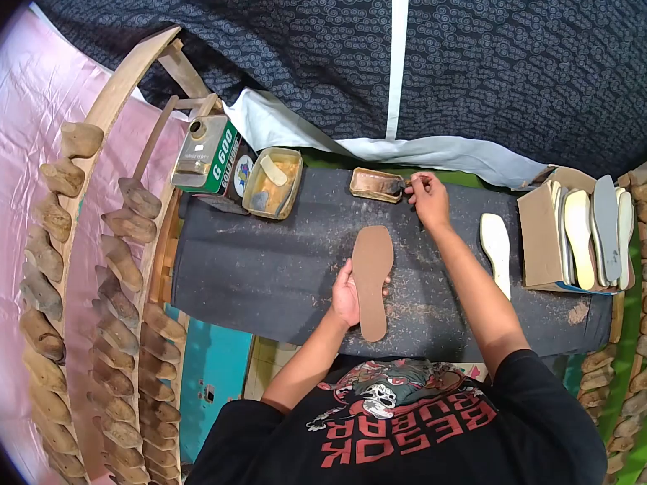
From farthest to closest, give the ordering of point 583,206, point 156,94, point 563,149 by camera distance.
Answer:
1. point 156,94
2. point 563,149
3. point 583,206

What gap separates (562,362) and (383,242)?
3.306 feet

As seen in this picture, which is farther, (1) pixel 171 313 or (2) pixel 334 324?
(1) pixel 171 313

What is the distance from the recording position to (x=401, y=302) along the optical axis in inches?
23.12

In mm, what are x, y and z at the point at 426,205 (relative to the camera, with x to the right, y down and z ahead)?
(201, -73, 478)

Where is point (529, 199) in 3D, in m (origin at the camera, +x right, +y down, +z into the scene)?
(0.492, -0.106, 0.471)

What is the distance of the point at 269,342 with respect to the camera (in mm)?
1433

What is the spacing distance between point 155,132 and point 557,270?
1.117 meters

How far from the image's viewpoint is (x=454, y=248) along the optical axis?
0.429 m

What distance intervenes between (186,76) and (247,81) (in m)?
0.193

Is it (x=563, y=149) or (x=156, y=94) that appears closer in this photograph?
(x=563, y=149)

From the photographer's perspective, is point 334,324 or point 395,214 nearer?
point 334,324

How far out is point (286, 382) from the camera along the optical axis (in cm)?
43.2

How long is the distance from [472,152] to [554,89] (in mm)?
401

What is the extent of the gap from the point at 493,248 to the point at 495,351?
33.5 centimetres

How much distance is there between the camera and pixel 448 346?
21.27 inches

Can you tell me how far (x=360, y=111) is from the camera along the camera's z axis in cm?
63.1

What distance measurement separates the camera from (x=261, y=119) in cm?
75.0

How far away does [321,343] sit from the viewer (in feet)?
1.574

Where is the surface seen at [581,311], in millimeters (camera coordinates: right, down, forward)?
(769, 210, 460)

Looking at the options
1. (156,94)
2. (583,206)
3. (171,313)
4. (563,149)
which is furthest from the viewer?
(171,313)

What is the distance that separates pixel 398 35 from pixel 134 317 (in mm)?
830

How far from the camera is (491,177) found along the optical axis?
0.840 m
